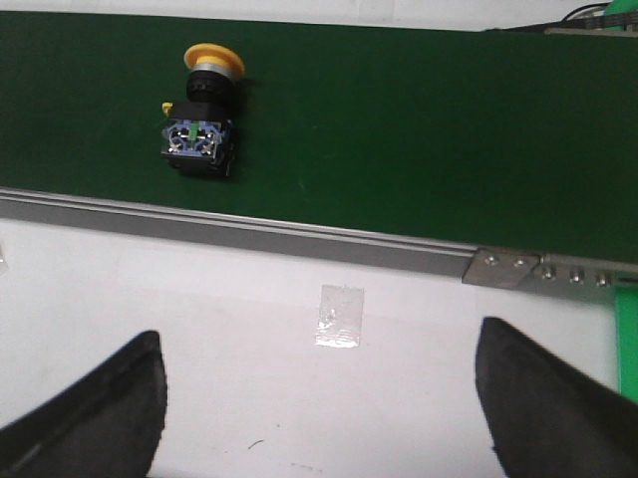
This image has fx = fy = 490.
Judging by depth only, is the spot at pixel column 621, row 43 nearer to the viewer than the spot at pixel column 137, row 267? Format: JSON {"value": true}
Please report the distance between the lens and the spot at pixel column 505, row 108. (in millimeters) Format: JSON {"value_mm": 289}
Tell me how far into the scene the spot at pixel column 511, row 101 sits, measured from the camera. (in millimeters) Format: JSON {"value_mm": 290}
Estimate how far from the lens the spot at pixel column 426, row 411 is. (in millimeters) Format: JSON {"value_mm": 298}
